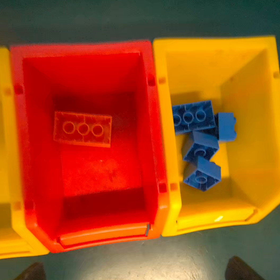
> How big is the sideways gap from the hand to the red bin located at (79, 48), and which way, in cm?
About 4.2 cm to the left.
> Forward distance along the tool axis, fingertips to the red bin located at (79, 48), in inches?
4.3 in more.
